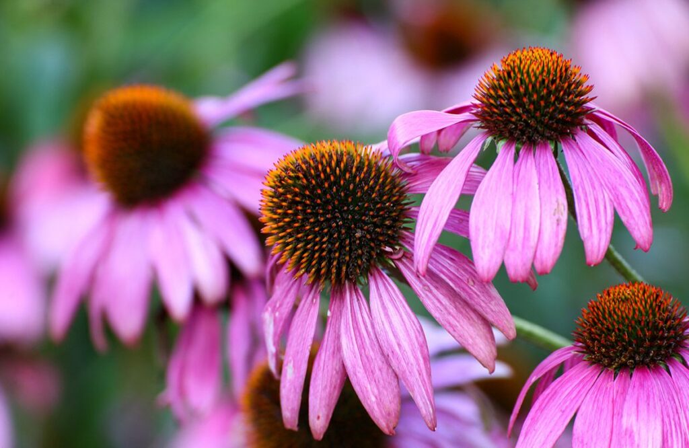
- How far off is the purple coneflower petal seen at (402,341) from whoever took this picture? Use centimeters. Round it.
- 28 centimeters
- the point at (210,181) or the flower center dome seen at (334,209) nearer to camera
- The flower center dome seen at (334,209)
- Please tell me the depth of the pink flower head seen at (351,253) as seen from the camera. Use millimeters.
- 291 millimeters
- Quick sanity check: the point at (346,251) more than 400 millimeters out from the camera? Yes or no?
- No
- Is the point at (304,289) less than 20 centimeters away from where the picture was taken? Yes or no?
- No
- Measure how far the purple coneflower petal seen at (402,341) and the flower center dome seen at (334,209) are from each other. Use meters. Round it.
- 0.04 meters
